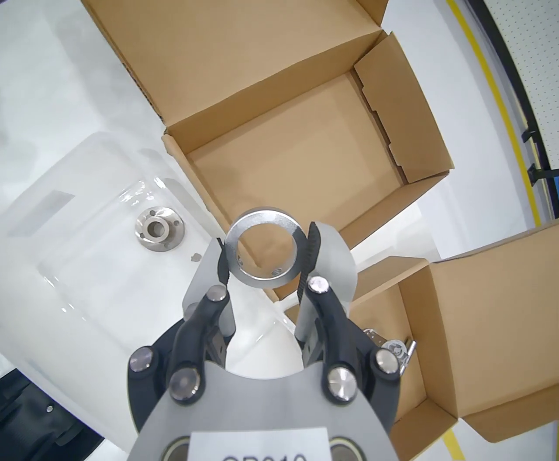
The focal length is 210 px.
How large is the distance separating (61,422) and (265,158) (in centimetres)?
44.6

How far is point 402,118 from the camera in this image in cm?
29.1

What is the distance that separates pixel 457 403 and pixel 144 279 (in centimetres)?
52.8

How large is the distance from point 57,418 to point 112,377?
0.316 feet

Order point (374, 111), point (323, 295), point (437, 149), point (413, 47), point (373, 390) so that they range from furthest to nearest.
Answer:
point (413, 47) → point (374, 111) → point (437, 149) → point (323, 295) → point (373, 390)

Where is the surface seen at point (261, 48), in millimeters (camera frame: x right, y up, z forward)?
(-14, 205, 226)

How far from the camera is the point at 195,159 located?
0.887 ft

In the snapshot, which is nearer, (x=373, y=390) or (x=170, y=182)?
(x=373, y=390)

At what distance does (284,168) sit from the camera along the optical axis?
11.74 inches

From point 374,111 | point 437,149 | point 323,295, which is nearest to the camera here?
point 323,295

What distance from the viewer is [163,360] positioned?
73 mm

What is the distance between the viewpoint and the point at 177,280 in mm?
274

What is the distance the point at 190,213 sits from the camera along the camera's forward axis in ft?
0.898

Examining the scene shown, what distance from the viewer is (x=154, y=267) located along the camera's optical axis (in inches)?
10.49

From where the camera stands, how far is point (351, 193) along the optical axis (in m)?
0.323

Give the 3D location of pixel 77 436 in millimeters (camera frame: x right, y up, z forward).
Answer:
(-266, -280, 248)

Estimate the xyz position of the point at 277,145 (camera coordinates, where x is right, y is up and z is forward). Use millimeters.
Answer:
(3, 117, 294)

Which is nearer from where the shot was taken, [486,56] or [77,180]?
[77,180]

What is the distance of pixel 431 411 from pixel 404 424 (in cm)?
5.6

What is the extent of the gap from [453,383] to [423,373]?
61mm

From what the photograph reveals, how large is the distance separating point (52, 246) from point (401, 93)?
0.493 m

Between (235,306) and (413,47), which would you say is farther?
(413,47)

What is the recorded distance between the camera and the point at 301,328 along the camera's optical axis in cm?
8.9
